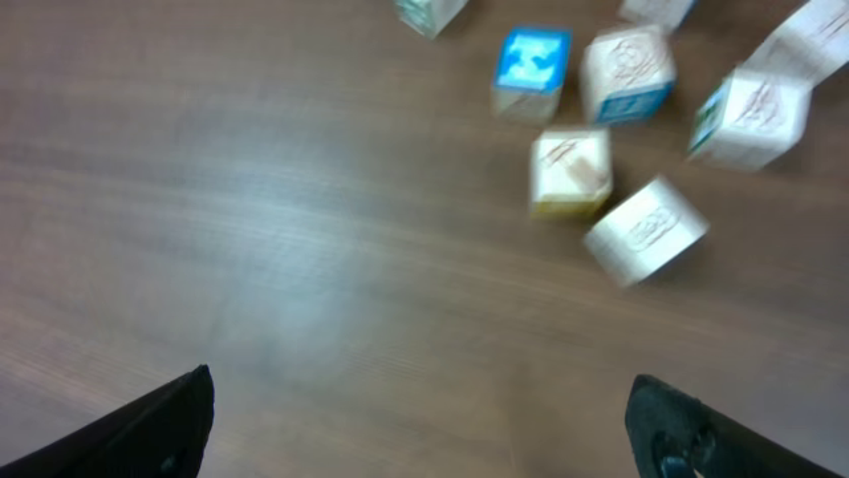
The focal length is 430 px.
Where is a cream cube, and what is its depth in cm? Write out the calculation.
Position in the image: (655, 225)
Edges: (622, 204), (668, 261)
Span in the image = sqrt((668 - 622)^2 + (261 - 204)^2) = 73 px
Real span ≈ 3.0 cm
Distance from the camera = focal length * real span / span in the image = 430 * 3.0 / 73 = 17.7 cm
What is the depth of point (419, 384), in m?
0.215
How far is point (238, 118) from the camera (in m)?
0.270
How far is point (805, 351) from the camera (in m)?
0.187
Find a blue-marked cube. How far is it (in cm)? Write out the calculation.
Position in the image: (535, 52)
Edges: (521, 120), (539, 29)
Span in the image = sqrt((539 - 521)^2 + (120 - 29)^2) = 93 px
Real span ≈ 4.5 cm
Distance from the camera = focal length * real span / span in the image = 430 * 4.5 / 93 = 20.8 cm
